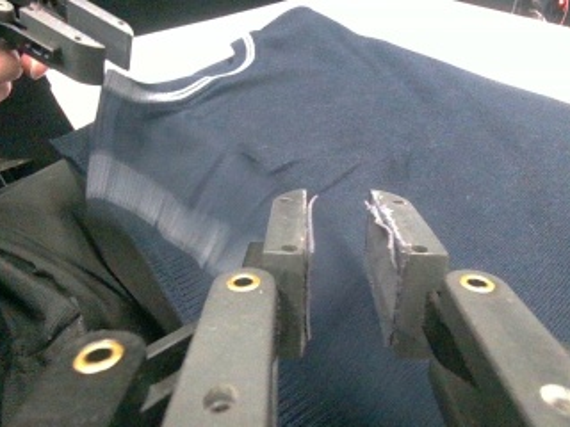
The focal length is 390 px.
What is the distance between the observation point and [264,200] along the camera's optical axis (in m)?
0.239

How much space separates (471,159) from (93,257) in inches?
9.66

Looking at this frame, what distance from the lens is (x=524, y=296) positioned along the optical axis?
0.177 meters

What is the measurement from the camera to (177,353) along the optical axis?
68 millimetres

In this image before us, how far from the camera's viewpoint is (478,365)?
55 mm

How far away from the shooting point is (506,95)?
30.9cm

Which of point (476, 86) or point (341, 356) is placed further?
point (476, 86)

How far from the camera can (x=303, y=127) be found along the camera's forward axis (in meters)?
0.302

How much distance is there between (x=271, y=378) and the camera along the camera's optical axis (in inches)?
2.04

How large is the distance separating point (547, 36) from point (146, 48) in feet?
1.516

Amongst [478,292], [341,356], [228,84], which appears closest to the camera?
[478,292]

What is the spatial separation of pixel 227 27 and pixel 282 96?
224 millimetres

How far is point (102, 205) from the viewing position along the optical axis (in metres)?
0.246

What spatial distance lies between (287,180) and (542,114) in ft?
0.677

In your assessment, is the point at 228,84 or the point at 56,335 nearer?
the point at 56,335

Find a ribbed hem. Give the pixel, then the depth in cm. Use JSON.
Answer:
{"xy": [152, 205], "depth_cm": 24.5}

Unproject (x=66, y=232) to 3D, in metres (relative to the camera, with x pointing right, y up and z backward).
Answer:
(-0.131, -0.011, -0.241)

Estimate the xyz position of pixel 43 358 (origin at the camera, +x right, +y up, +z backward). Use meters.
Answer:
(-0.112, -0.068, -0.186)

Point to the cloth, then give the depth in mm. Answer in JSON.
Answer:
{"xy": [508, 152], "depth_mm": 257}
